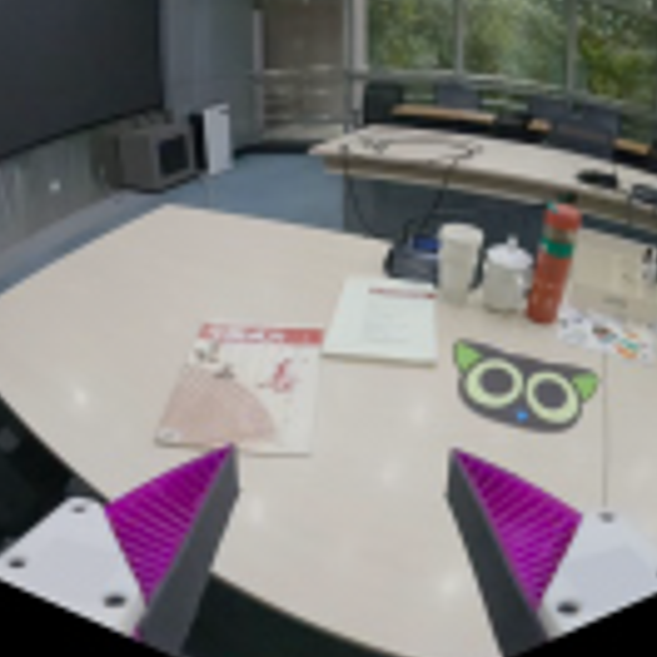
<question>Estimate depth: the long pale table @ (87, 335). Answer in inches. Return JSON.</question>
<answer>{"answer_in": 29.4}</answer>
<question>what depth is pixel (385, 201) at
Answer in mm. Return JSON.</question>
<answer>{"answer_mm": 2327}</answer>
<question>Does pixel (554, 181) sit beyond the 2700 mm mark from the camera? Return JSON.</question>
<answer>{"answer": false}</answer>
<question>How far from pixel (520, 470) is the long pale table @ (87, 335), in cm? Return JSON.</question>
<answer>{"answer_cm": 76.3}</answer>
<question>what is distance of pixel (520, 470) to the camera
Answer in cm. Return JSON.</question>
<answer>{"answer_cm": 49.2}</answer>
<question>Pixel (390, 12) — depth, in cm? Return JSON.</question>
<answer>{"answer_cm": 415.7}</answer>
